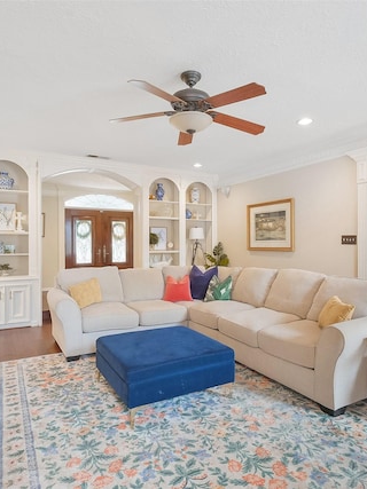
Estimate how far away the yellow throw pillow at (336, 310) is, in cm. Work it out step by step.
Endpoints: (319, 312), (354, 312)
Real size ≈ 28.1 cm
Apparent size = 354 - 319 = 35 px
Focal length ≈ 340 px
Depth = focal length · real size / apparent size = 340 · 28.1 / 35 = 273.0 cm
